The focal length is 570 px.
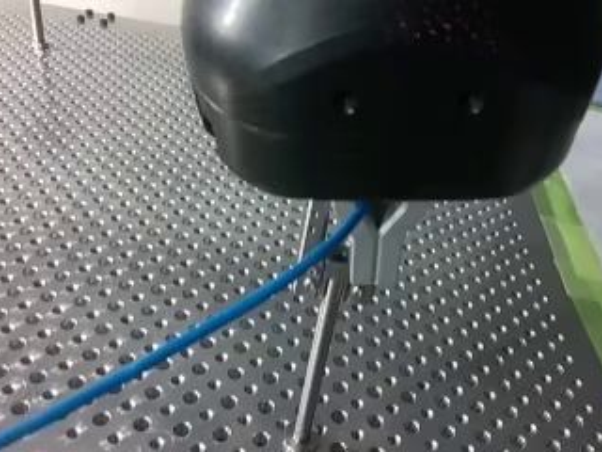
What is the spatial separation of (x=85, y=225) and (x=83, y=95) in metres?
0.230

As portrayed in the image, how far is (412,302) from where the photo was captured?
1.290 feet

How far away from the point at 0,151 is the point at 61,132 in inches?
2.19

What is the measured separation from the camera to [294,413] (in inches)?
12.06

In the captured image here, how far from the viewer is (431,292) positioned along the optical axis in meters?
0.404

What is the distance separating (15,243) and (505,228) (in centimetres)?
38.1

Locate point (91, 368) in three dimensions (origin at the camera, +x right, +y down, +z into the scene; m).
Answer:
(-0.113, 0.077, 0.315)

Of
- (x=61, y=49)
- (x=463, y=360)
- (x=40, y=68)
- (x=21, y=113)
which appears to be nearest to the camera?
(x=463, y=360)

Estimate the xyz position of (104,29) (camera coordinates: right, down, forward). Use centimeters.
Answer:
(-25.2, -25.3, 76.3)

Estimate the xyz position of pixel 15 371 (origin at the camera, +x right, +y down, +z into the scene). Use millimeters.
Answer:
(-149, 77, 307)

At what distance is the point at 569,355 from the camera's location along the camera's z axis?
36.9 cm

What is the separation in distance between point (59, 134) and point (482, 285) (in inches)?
15.15

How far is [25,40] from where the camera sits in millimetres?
695

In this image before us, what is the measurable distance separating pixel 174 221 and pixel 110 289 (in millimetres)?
85

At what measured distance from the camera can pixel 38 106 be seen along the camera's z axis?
1.841 ft

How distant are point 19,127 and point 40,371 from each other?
0.291 metres

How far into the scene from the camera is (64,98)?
1.908 ft

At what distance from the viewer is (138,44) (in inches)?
29.05

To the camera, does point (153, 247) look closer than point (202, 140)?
Yes

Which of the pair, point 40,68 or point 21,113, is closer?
point 21,113

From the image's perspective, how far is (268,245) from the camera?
42.6 cm

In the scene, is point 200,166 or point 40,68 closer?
point 200,166

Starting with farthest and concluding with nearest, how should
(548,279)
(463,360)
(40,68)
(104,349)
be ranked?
(40,68) → (548,279) → (463,360) → (104,349)
